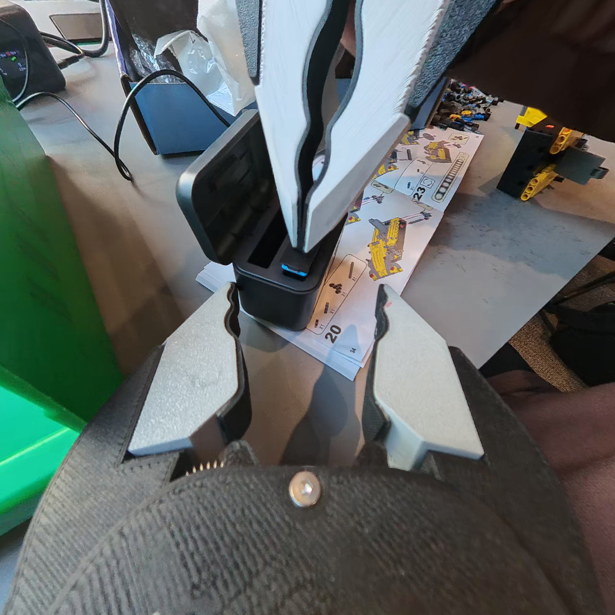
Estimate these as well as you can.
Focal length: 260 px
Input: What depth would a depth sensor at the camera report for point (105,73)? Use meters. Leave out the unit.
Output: 0.31
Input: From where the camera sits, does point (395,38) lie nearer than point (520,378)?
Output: yes
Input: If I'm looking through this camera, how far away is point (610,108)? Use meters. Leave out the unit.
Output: 0.17
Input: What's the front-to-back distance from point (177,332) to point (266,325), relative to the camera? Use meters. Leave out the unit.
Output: 0.08
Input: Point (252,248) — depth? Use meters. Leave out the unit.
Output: 0.14
